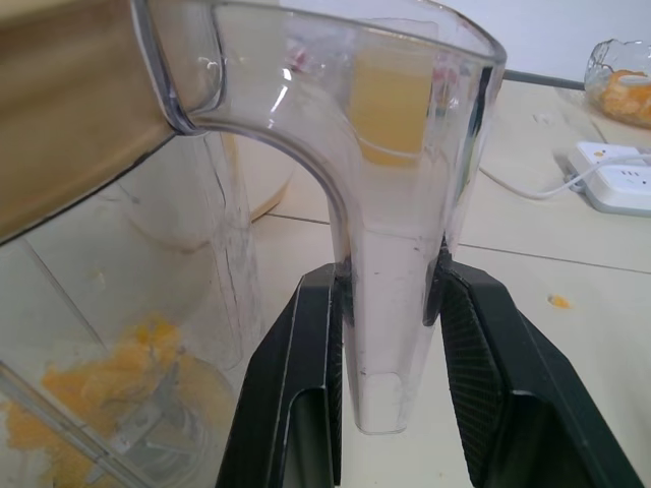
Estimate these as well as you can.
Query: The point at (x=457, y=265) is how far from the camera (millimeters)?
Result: 89 mm
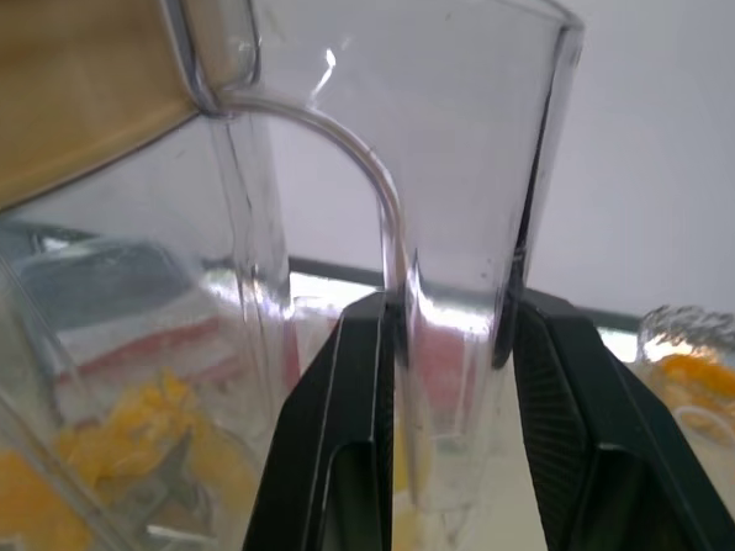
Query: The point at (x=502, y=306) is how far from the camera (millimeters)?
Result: 91 mm
